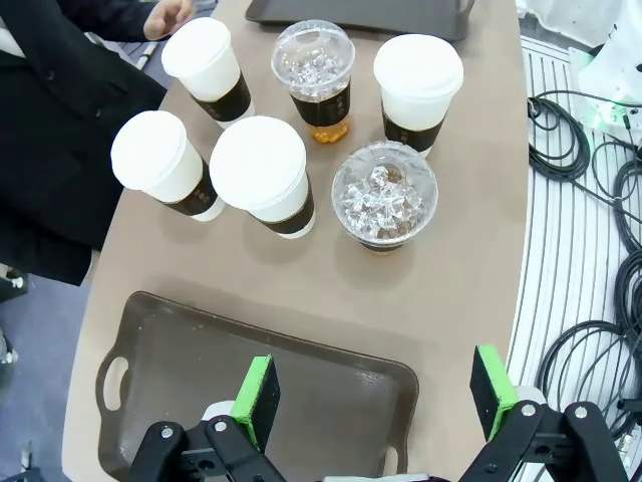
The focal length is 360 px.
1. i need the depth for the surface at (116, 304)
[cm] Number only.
47.4
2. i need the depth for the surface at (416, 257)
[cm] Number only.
44.0
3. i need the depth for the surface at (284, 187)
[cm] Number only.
30.4
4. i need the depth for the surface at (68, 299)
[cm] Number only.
144.9
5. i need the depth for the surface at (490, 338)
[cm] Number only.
40.8
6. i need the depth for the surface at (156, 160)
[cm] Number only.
31.8
